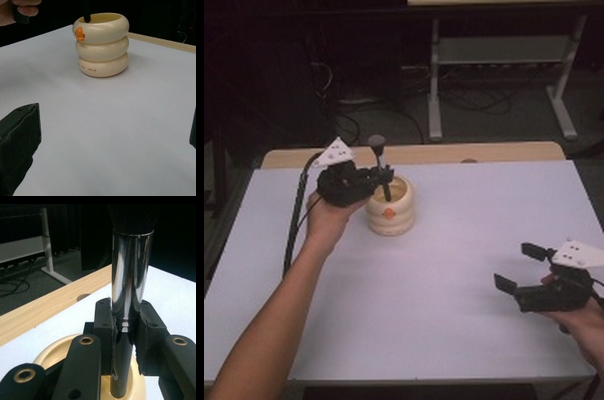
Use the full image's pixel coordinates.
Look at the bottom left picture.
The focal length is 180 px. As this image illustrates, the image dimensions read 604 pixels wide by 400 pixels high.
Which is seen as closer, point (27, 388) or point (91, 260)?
point (27, 388)

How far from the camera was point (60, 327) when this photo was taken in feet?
1.064

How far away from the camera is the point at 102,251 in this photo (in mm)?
1406

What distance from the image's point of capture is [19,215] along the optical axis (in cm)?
156.8

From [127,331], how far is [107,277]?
43.9 cm

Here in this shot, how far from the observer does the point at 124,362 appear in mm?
100

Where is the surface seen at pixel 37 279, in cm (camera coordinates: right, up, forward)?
(-58.4, 21.6, 173.5)

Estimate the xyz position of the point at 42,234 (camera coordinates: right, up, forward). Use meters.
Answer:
(-0.537, 0.650, 1.731)

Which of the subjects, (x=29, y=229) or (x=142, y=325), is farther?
(x=29, y=229)

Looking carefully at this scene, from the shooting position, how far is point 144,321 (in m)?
0.081

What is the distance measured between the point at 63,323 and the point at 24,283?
1.482 m

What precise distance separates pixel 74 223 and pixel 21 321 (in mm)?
1977

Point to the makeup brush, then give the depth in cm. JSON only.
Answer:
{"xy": [129, 285], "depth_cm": 7.7}

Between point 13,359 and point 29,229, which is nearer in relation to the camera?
point 13,359

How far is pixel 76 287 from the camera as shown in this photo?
0.473 m

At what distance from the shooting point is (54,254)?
2134 millimetres

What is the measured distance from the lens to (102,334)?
7.7 centimetres

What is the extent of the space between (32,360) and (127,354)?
0.704 feet
